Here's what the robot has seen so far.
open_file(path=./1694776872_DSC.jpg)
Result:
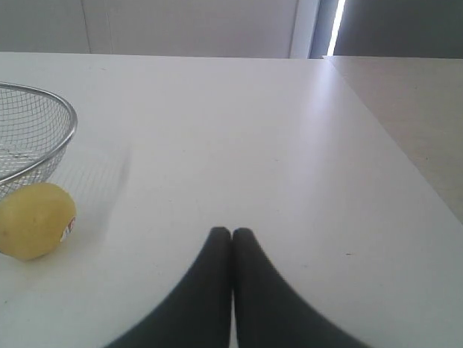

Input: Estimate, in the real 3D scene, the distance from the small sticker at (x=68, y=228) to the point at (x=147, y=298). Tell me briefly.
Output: Around 9.7 centimetres, point to point.
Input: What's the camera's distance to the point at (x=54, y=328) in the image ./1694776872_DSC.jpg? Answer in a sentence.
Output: I'd say 26.7 centimetres.
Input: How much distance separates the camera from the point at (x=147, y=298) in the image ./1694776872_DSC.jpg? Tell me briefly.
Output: 29.1 centimetres from the camera.
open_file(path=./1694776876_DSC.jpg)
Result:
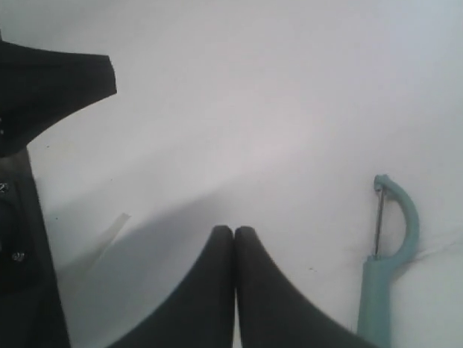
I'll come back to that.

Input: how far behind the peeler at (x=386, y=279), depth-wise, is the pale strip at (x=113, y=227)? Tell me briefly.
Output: About 6.7 centimetres further away.
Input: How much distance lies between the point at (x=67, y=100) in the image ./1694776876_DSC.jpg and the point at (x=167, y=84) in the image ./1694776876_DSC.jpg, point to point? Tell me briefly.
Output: Looks like 17.3 centimetres.
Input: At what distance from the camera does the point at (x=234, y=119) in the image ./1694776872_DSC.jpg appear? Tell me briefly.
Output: Somewhere near 53.2 centimetres.
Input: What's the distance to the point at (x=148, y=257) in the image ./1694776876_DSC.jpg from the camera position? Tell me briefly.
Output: Around 31.5 centimetres.
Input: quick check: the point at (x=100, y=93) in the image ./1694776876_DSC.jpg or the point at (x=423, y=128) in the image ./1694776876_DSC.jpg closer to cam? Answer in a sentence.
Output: It looks like the point at (x=100, y=93) in the image ./1694776876_DSC.jpg is nearer.
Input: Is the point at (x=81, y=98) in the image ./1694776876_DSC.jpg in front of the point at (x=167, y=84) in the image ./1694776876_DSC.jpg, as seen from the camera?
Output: yes
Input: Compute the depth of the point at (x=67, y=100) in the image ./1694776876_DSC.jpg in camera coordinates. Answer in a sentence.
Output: The point at (x=67, y=100) in the image ./1694776876_DSC.jpg sits about 21.6 centimetres away.
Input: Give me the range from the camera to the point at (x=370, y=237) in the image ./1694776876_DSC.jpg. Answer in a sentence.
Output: It's 28.4 centimetres away.
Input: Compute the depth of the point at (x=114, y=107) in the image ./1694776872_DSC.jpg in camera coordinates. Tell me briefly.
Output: Depth: 54.1 centimetres.
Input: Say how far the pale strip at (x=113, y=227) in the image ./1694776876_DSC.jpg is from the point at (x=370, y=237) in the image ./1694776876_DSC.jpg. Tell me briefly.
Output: 21.6 centimetres or so.
